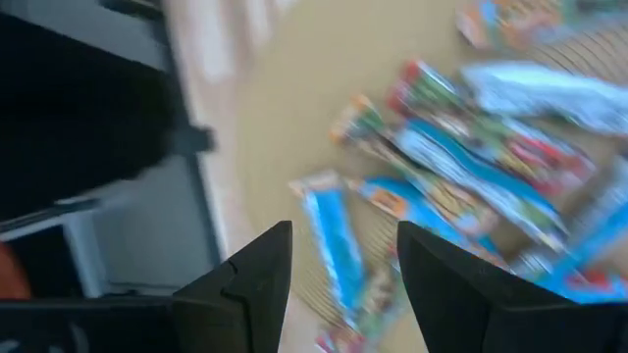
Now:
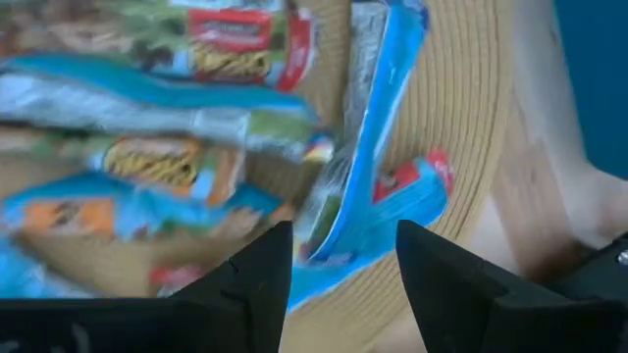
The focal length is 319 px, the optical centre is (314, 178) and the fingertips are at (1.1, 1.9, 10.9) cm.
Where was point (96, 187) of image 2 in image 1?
[408, 193]
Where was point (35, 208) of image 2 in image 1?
[378, 190]
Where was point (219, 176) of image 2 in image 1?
[478, 223]
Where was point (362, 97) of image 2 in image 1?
[598, 223]
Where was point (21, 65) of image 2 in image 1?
[419, 128]
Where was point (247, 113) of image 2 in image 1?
[515, 197]
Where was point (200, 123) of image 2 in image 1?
[489, 191]
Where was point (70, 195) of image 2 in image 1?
[393, 191]
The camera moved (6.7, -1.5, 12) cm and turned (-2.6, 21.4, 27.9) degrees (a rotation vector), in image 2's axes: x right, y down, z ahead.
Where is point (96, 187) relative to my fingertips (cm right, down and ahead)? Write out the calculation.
Match in image 1: (408, 193)
Lens distortion: small
With the camera's turn undone = (408, 193) rotated by (2.6, -21.4, -27.9) degrees = (284, 163)
Shift in x = 284 − 96 = 188 px
Pixels from centre = 284 − 314 = -30 px
Depth = (focal length × move right − pixels from centre × move ahead) / shift = (319 × 6.7 − (-30) × 12) / 188 = (2137.3 − (-360)) / 188 = 2497.3 / 188 = 13.3 cm
Right of the camera = (x − centre x) × depth / focal length = (96 − 314) × 13.3 / 319 = -9.1 cm
Down from the camera = (y − centre y) × depth / focal length = (187 − 178) × 13.3 / 319 = 0.4 cm
Offset = (right, down, depth) − fingertips = (-9.1, 0.4, 13.3) − (1.1, 1.9, 10.9) = (-10.2, -1.5, 2.4) cm
Would closing now pinch that exact spot? no
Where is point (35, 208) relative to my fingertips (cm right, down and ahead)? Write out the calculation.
Match in image 1: (378, 190)
Lens distortion: small
With the camera's turn undone = (378, 190) rotated by (2.6, -21.4, -27.9) degrees = (257, 173)
Shift in x = 257 − 35 = 222 px
Pixels from centre = 257 − 314 = -57 px
Depth = (focal length × move right − pixels from centre × move ahead) / shift = (319 × 6.7 − (-57) × 12) / 222 = (2137.3 − (-684)) / 222 = 2821.3 / 222 = 12.7 cm
Right of the camera ≈ -11.3 cm
Down from the camera ≈ 1.2 cm
Offset = (right, down, depth) − fingertips = (-11.3, 1.2, 12.7) − (1.1, 1.9, 10.9) = (-12.4, -0.7, 1.8) cm
Would closing now pinch that exact spot? no
